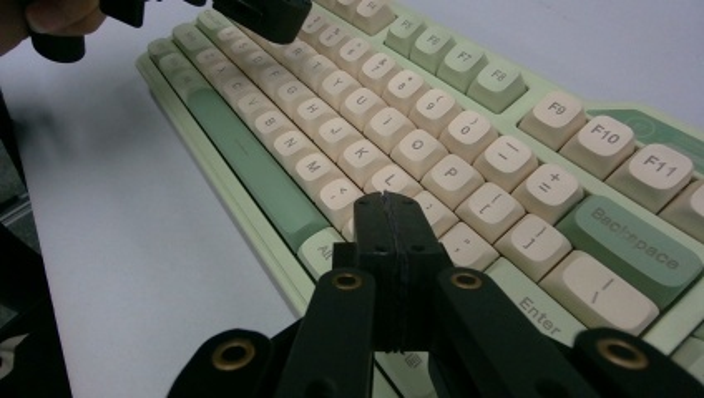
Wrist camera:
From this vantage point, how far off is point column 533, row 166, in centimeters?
13.3 cm

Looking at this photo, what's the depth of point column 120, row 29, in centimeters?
31.3 cm

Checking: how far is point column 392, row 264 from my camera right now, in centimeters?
7.3 cm

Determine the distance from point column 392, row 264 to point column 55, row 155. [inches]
10.3 in

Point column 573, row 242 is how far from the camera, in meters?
0.119 m

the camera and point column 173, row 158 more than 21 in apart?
No

